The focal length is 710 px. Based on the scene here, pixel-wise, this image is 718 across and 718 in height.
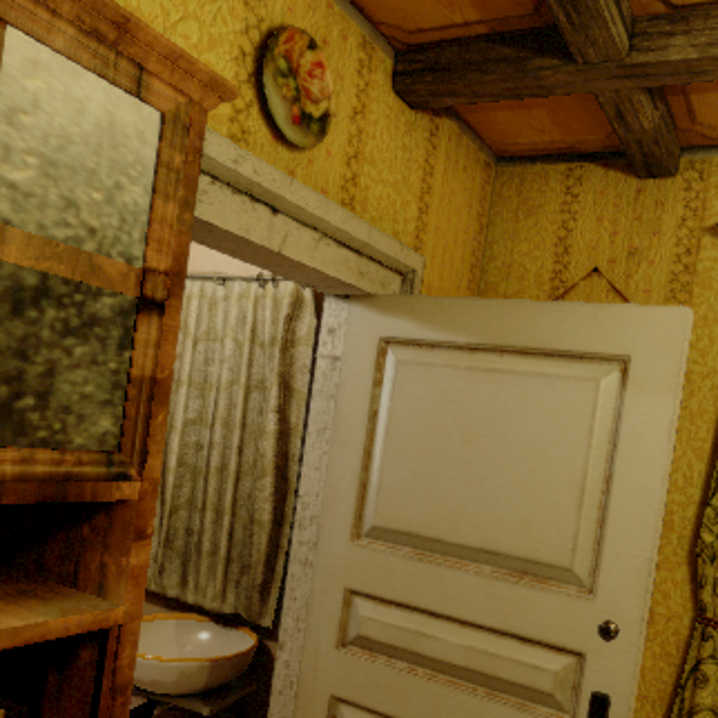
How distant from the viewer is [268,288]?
371 cm

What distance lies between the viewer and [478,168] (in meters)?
3.10

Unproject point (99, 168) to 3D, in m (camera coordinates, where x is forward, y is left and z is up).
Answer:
(1.08, 0.35, 0.26)

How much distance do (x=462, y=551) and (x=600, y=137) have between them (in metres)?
1.74

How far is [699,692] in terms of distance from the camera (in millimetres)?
2314

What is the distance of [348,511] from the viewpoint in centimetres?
237

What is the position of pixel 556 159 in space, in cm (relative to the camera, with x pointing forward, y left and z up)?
(308, -85, 83)

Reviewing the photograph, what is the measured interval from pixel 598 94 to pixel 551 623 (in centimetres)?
164

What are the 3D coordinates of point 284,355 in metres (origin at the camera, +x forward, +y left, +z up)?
(3.53, 0.34, -0.01)

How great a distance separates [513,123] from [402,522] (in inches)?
64.5

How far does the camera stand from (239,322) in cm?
381

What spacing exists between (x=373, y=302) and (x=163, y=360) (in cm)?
132

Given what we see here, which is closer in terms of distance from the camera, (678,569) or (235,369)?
(678,569)

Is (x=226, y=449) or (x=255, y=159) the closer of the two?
(x=255, y=159)

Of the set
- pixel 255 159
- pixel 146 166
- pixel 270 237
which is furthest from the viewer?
pixel 270 237

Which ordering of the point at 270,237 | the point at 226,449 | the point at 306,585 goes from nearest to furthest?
the point at 270,237 < the point at 306,585 < the point at 226,449

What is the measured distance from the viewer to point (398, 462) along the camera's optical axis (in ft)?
7.52

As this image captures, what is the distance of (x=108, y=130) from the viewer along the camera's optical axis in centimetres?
109

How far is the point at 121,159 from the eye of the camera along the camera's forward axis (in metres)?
1.11

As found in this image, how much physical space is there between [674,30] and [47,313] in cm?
182

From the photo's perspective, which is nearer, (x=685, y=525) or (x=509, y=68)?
(x=509, y=68)

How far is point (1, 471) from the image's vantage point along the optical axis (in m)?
0.97

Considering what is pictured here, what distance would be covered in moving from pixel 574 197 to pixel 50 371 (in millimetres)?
2477
